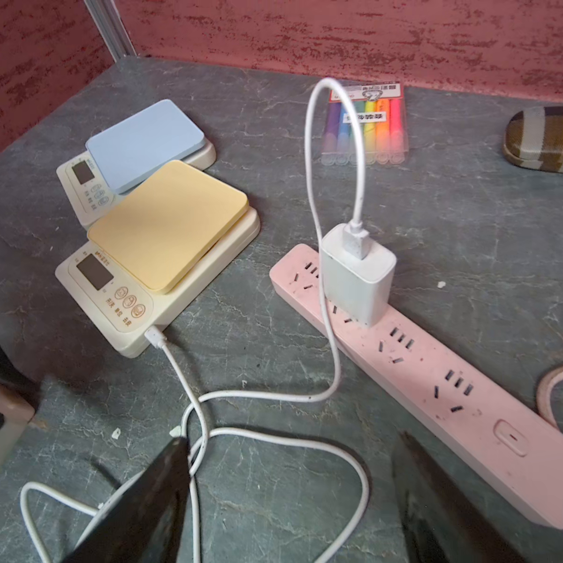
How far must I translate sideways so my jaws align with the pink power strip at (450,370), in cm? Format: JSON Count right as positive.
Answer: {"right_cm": 10.6}
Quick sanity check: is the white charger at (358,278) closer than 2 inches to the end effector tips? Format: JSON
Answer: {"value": false}
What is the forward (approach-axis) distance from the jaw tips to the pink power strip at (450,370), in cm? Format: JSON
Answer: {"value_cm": 9.7}
